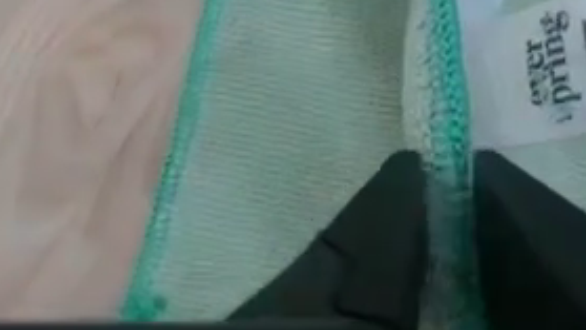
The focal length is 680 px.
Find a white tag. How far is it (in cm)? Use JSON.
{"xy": [540, 53], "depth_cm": 15.5}
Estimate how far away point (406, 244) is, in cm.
7.3
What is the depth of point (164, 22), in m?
0.19
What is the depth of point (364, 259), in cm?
6.9
